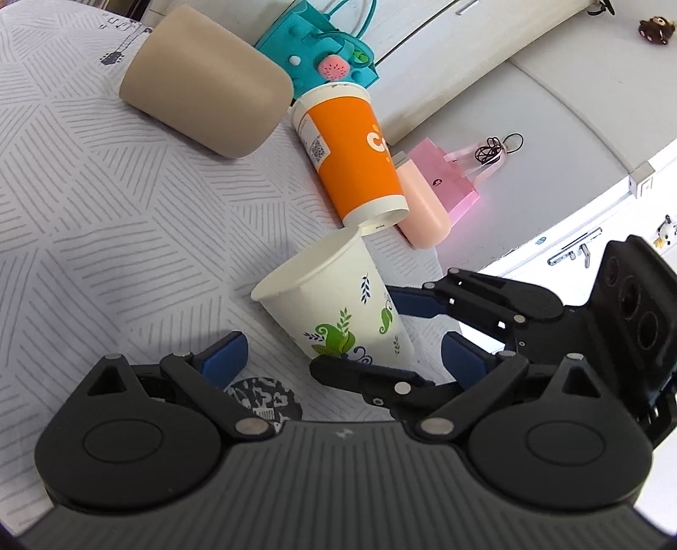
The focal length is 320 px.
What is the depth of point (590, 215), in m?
0.69
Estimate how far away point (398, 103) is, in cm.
104.8
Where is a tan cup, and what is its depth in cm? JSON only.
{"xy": [194, 75], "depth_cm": 14.3}
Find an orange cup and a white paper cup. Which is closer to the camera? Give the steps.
Orange cup: at (334, 123), depth ≈ 26.0 cm
White paper cup: at (330, 298), depth ≈ 13.4 cm
Comparison: 13.4 < 26.0
Closer to the camera: white paper cup
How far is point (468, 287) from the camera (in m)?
0.20
